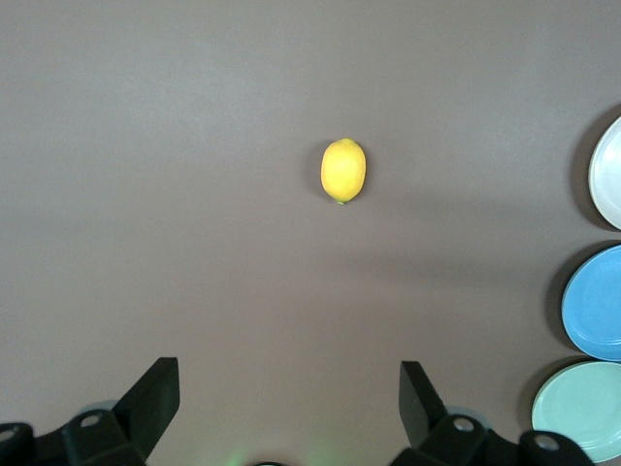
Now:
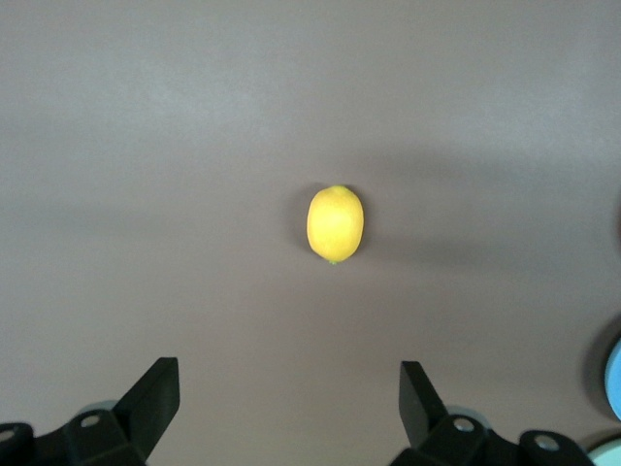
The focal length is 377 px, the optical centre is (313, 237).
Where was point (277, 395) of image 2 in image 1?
[289, 321]
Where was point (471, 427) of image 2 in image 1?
on the gripper
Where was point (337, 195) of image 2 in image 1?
[346, 144]
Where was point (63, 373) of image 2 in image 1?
[111, 298]
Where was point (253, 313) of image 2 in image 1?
[273, 248]
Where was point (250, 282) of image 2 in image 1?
[272, 221]
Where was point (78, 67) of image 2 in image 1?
[144, 41]
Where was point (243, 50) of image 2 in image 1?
[274, 32]
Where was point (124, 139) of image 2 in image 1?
[177, 99]
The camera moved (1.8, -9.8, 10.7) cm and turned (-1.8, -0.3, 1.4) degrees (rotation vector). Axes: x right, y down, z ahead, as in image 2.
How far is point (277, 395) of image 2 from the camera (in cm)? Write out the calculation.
Same point in image 1: (289, 321)
Lens distortion: small
Corrected for the turn = (289, 321) rotated by (1.8, 0.3, -1.4) degrees = (293, 309)
Disparity in y = 309 - 395 = -86 px
Pixels from centre = 309 - 237 = 72 px
Depth = (focal length * move down - pixels from centre * move ahead) / disparity = (377 * (-9.8) - 72 * 10.7) / (-86) = (-3694.6 - 770.4) / (-86) = -4465 / (-86) = 51.9 cm
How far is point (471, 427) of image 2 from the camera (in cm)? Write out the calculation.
Same point in image 1: it moves with the camera, so can't triangulate
Estimated depth ≈ 10.2 cm
